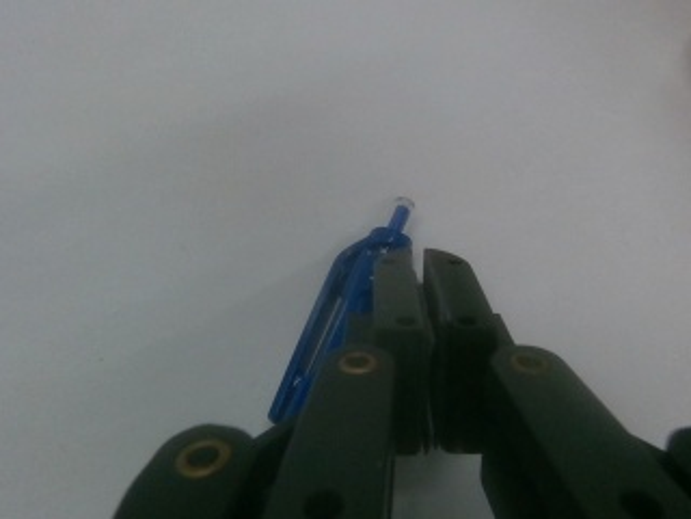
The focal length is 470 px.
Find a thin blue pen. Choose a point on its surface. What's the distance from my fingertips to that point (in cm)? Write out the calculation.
Where the fingertips would meet: pixel (411, 290), depth ≈ 11.4 cm
Thin blue pen: pixel (340, 314), depth ≈ 9.8 cm
Forward = object depth - fingertip depth = 9.8 - 11.4 = -1.6 cm
Right of the fingertips ≈ -1.6 cm
Down from the fingertips ≈ 0.4 cm
Distance = √(forward² + right² + down²) = √((-1.6)² + (-1.6)² + 0.4²) = 2.3 cm
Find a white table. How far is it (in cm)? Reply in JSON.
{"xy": [130, 130], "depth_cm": 12.8}
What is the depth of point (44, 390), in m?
0.098
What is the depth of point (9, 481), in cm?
9.1
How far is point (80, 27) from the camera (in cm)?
14.3
